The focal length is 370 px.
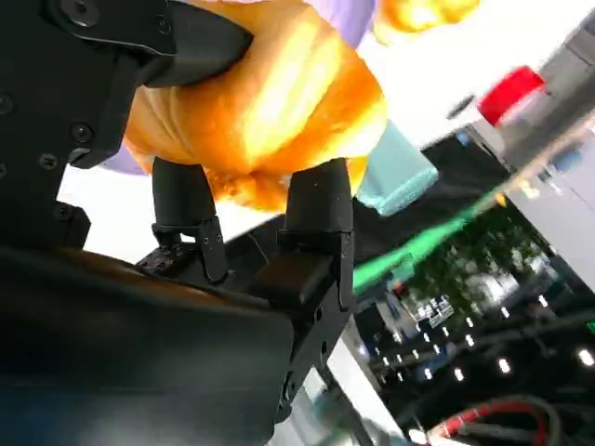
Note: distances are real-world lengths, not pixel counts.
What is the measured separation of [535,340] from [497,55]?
471.5 cm

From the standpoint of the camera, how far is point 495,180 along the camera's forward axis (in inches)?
36.87

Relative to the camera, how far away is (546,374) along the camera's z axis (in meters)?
4.134

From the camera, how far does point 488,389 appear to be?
4468 millimetres

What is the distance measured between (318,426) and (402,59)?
60.55 inches

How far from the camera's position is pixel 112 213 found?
30.3 cm

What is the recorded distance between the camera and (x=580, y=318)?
3893 mm

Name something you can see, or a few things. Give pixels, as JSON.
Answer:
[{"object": "glossy bread", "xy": [261, 103]}]

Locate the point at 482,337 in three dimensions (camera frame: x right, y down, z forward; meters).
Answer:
(2.284, 1.377, 4.469)

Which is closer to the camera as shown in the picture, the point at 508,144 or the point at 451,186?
the point at 451,186

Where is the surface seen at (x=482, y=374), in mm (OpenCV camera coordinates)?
(2311, 1859, 4512)

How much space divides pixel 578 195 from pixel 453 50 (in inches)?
86.27

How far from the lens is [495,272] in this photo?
365.0cm

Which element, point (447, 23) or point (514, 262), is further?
point (514, 262)

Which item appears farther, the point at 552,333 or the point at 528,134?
the point at 552,333

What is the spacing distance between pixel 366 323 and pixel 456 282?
132.7 centimetres

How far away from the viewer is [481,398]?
4.509 metres

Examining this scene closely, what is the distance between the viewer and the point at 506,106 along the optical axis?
59.1cm
